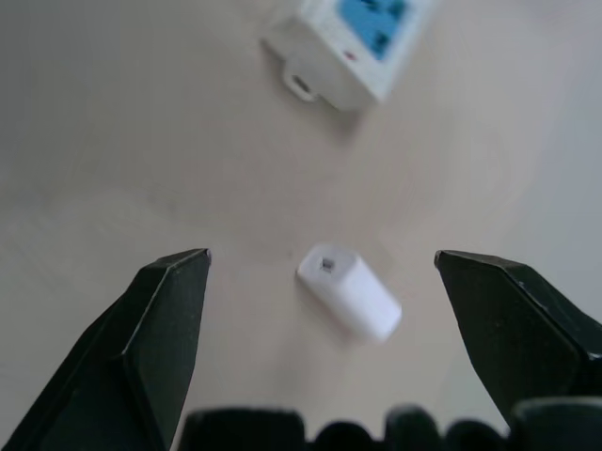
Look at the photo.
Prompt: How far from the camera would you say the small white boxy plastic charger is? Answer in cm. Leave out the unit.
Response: 18.8

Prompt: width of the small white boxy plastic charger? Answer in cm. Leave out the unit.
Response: 3.2

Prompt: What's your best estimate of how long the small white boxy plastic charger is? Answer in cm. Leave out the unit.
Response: 6.5

